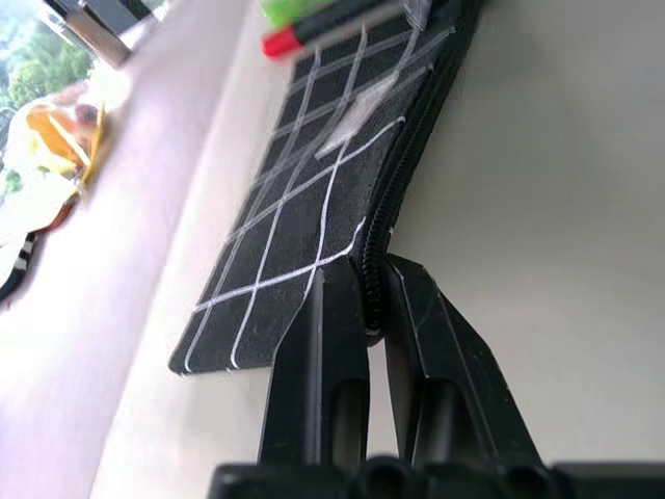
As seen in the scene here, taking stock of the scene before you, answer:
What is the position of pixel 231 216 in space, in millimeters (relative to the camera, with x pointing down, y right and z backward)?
(-18, -56, -227)

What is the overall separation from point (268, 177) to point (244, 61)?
16.6 centimetres

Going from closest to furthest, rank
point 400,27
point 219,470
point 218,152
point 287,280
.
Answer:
point 219,470 < point 287,280 < point 400,27 < point 218,152

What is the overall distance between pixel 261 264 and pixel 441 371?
0.122 metres

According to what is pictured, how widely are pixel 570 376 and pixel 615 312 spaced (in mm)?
23

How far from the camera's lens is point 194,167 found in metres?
0.279

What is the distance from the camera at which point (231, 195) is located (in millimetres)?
239

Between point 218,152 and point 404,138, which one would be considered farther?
point 218,152

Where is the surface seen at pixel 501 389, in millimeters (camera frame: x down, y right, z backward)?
(21, 26, -62)

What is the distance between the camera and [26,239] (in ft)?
1.175

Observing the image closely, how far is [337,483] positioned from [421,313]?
1.33 inches

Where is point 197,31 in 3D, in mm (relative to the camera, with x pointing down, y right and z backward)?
(-237, -146, -441)

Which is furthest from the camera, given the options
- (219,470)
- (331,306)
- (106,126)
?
(106,126)

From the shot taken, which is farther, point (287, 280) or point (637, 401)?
point (287, 280)

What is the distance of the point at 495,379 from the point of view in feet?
0.207

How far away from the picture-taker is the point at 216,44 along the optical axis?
1.276ft

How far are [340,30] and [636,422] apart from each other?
0.784 ft

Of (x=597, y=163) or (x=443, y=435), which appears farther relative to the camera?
(x=597, y=163)

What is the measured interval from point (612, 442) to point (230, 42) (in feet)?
1.306

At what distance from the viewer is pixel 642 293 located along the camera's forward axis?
117 mm

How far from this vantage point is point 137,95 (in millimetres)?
421

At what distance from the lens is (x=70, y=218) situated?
358mm

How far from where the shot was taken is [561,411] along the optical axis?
11.0cm
